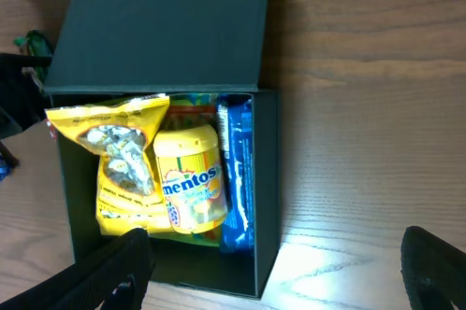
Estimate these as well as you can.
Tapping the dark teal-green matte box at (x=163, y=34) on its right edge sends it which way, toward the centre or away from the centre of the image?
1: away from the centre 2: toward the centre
1: away from the centre

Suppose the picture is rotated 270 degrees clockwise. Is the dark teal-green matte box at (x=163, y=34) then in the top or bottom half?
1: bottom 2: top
1: bottom

